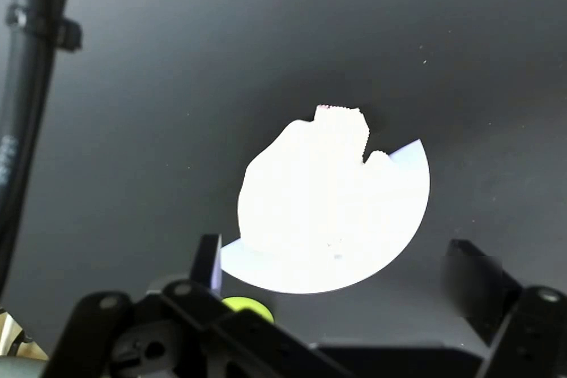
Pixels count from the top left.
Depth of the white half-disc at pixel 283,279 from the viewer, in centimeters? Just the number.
49.3
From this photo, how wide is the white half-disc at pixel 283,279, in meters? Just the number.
0.190
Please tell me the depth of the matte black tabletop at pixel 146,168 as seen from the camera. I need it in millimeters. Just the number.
434
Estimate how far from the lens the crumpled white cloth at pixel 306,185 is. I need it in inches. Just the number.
16.7
